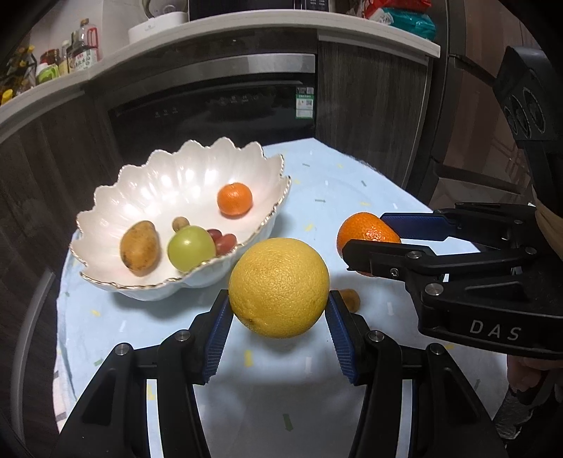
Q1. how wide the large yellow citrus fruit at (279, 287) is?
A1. 49 mm.

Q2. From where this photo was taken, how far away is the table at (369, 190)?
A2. 316 mm.

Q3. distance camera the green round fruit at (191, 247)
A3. 183 mm.

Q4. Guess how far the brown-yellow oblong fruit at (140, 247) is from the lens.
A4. 190 mm.

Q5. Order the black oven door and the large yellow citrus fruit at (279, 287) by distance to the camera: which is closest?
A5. The large yellow citrus fruit.

